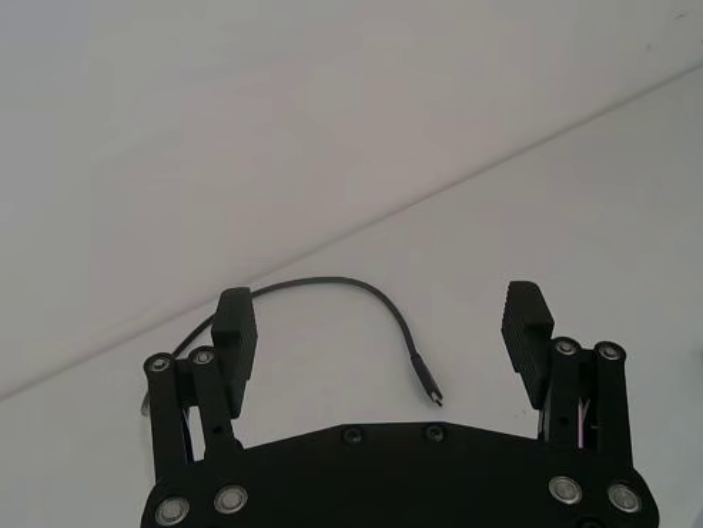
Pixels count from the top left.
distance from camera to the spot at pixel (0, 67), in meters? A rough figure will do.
0.35 meters

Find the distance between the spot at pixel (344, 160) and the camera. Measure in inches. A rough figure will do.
20 inches

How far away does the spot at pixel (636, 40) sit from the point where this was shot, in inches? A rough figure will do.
25 inches

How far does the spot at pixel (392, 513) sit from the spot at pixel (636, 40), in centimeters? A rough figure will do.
69 centimeters

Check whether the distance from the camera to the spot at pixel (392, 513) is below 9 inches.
yes

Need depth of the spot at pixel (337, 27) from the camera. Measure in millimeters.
454 millimeters

